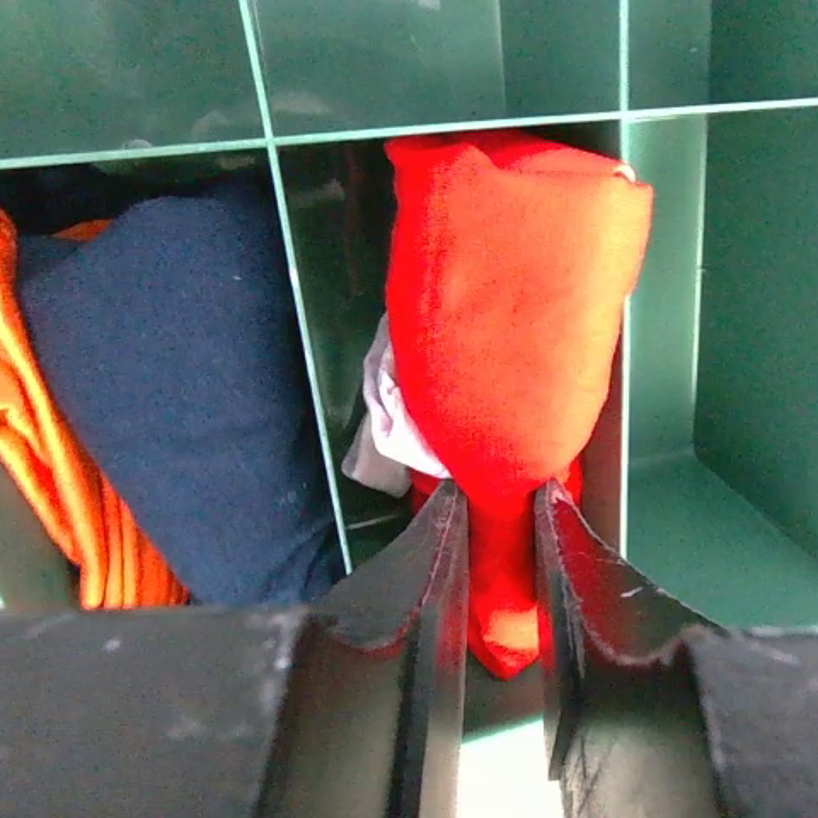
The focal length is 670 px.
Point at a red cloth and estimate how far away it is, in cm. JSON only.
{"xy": [520, 230], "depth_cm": 10.4}
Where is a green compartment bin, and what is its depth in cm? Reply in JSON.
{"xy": [808, 455], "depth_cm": 17.1}
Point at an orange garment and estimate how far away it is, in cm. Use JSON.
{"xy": [86, 518], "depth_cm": 12.9}
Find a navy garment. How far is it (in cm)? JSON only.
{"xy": [161, 322], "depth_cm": 11.0}
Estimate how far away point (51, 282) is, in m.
0.110
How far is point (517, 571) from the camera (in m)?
0.131
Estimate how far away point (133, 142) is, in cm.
15.1
